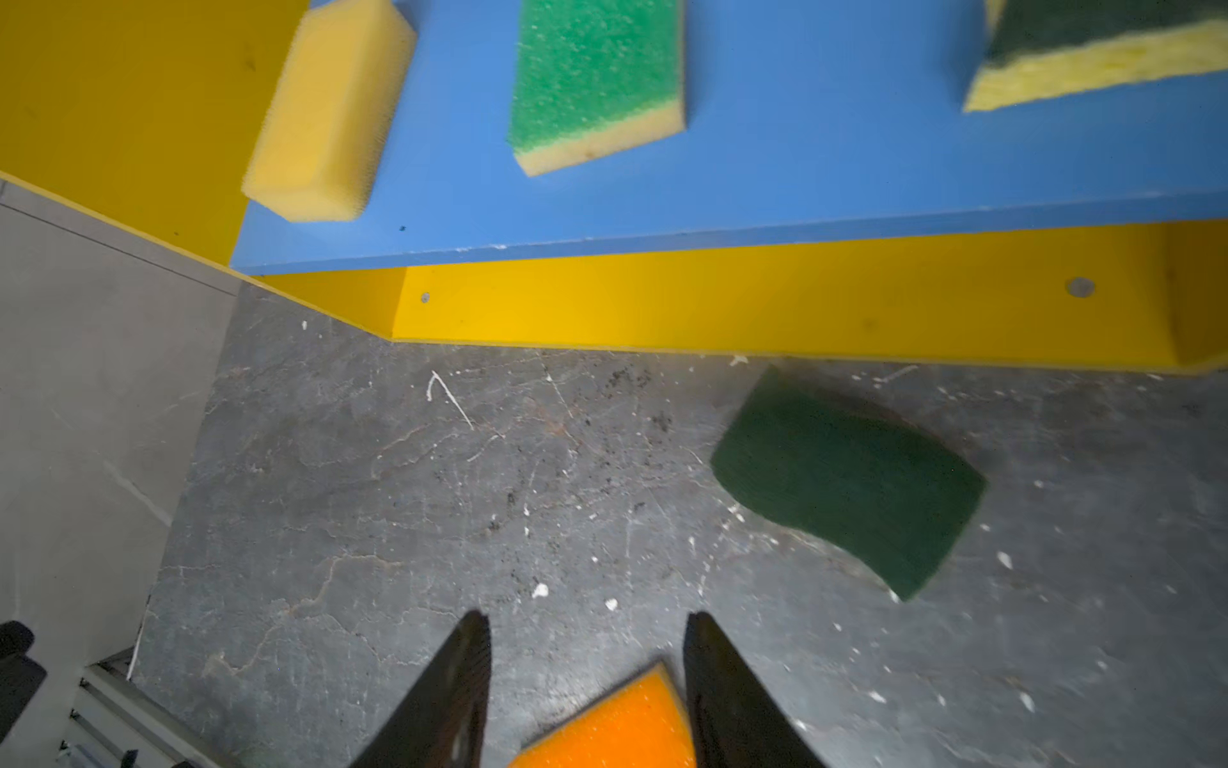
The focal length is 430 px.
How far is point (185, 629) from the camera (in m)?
0.443
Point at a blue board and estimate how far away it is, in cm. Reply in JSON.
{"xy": [829, 145], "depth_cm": 14.0}
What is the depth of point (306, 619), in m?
0.378
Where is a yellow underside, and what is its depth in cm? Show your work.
Pixel: (662, 121)
Opposite edges: (522, 168), (683, 114)
Size in pixels = √((683 − 522)² + (168 − 114)²) = 170 px
Real size ≈ 6.8 cm
Distance from the camera = focal length × real size ÷ size in pixels = 430 × 6.8 ÷ 170 = 17.2 cm
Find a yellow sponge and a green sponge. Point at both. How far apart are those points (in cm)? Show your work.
Yellow sponge: pixel (313, 164), depth ≈ 21.3 cm
Green sponge: pixel (838, 473), depth ≈ 22.2 cm
Difference across the image ≈ 30.2 cm
Depth difference = 22.2 − 21.3 = 0.9 cm
Distance = √(difference across the image² + depth difference²) = √(30.2² + 0.9²) = 30.2 cm
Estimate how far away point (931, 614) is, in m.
0.214
